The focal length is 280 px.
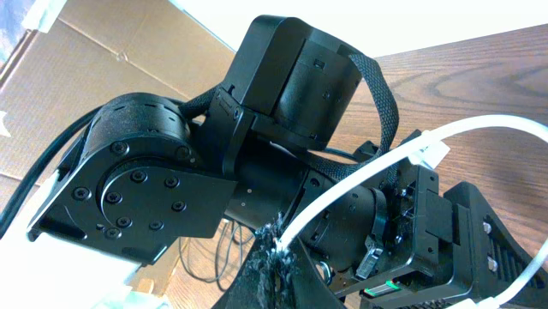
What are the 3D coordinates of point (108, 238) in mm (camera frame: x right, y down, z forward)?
(-72, 37, 122)

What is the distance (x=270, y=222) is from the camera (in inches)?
6.51

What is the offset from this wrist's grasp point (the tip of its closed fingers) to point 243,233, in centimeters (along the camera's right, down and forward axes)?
(-7.1, 17.3, 62.4)

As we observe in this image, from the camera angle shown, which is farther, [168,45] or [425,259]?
[168,45]

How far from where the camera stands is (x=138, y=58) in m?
0.786

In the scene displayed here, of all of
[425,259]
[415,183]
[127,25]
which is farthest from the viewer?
[127,25]

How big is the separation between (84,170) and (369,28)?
612 millimetres

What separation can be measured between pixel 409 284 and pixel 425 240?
27 mm

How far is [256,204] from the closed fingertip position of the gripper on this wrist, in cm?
6.7

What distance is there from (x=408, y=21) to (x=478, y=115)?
0.722ft

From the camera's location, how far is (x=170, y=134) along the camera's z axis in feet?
0.395

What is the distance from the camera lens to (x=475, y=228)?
0.468 ft

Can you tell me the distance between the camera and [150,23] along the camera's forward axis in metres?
0.792

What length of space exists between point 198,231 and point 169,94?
0.785m

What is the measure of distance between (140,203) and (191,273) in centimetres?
79.1

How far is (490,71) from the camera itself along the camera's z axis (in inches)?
17.54

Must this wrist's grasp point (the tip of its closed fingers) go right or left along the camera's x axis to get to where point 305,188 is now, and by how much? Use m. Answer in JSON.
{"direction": "right", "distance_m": 0.020}

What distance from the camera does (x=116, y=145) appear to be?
0.109 metres

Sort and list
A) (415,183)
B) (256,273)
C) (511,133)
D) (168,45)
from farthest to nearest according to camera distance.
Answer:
(168,45), (511,133), (415,183), (256,273)

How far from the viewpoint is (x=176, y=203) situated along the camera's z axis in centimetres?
12.3

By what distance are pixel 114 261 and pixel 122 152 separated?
0.184 feet

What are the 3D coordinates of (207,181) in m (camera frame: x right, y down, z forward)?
(-0.028, 0.013, 0.124)

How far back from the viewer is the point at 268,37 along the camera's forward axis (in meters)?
0.135

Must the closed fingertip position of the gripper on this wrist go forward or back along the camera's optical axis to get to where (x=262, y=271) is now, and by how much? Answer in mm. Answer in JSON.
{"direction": "back", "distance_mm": 29}

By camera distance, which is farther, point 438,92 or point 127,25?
point 127,25

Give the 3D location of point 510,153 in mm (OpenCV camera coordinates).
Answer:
(329, 0, 378)
